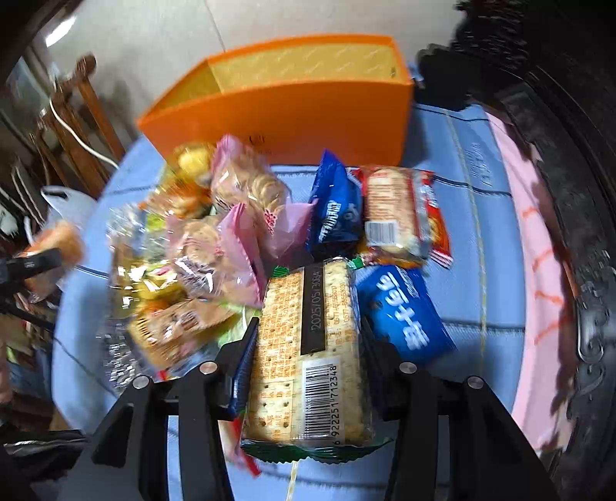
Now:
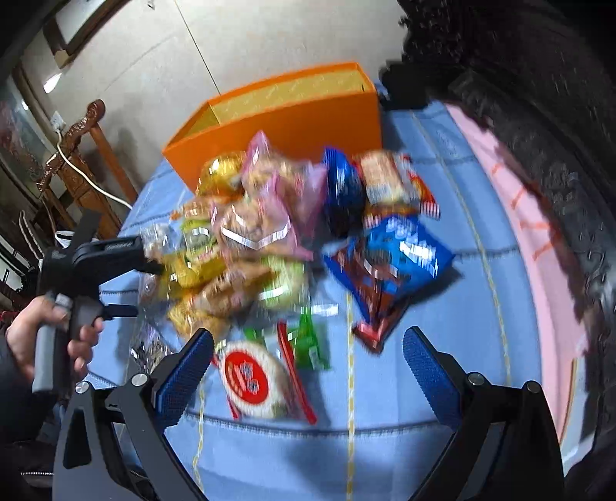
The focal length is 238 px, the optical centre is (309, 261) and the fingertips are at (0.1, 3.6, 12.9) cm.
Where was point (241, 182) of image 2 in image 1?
[211, 184]
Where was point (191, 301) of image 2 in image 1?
[149, 321]
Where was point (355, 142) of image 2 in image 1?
[371, 141]
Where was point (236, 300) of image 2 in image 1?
[186, 350]
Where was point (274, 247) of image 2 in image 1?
[232, 294]
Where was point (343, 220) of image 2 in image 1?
[329, 254]
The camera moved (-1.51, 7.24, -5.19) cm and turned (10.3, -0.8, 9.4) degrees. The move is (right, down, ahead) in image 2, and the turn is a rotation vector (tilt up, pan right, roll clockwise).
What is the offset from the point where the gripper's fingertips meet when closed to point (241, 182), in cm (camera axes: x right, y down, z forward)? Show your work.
In image 1: (211, 184)
Lens distortion: large, but it mostly cancels out here
Without the rotation = (211, 184) rotated by (-10.3, 0.8, -9.4) degrees = (211, 245)
Disparity in y = 245 - 182 = 63 px
Pixels from centre = 245 - 261 = -16 px
Depth = (focal length * move down - pixels from centre * move ahead) / disparity = (238 * 7.24 - (-16) * (-5.19)) / 63 = (1723.12 - 83.04) / 63 = 1640.08 / 63 = 26.0 cm
Right of the camera: about -8.0 cm
Down from the camera: about -9.3 cm
From the fingertips = (right, down, depth) - fingertips = (-8.0, -9.3, 26.0) - (0.1, 3.6, 12.9) = (-8.1, -12.9, 13.1) cm
Between the fingers? no
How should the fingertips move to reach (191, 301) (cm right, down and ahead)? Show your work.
In image 1: (149, 321)
Lens distortion: too large to triangulate
Depth: about 22.5 cm
Right of the camera: about -12.4 cm
Down from the camera: about 4.2 cm
From the fingertips = (right, down, depth) - fingertips = (-12.4, 4.2, 22.5) - (0.1, 3.6, 12.9) = (-12.5, 0.6, 9.6) cm
Between the fingers? no
